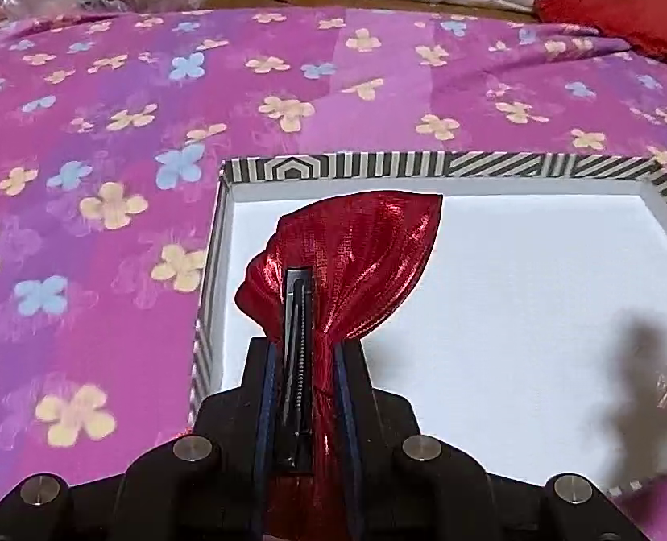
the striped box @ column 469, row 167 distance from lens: 12.7 inches
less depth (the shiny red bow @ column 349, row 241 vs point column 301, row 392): Point column 301, row 392
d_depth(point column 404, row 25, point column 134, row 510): 19.8 inches
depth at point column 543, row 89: 18.6 inches
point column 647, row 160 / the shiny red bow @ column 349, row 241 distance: 12.5 inches
